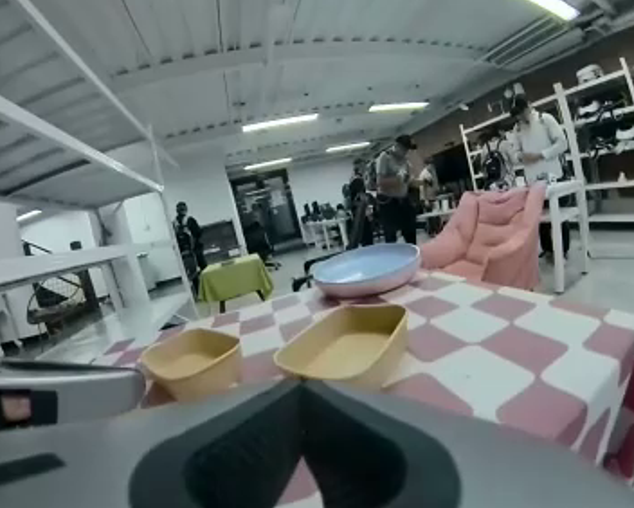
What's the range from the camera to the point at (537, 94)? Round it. 3.2 meters
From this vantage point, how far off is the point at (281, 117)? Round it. 3.8 meters
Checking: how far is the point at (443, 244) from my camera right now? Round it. 1.7 meters
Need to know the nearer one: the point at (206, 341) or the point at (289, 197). The point at (206, 341)
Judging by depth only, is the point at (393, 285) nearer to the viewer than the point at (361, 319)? No
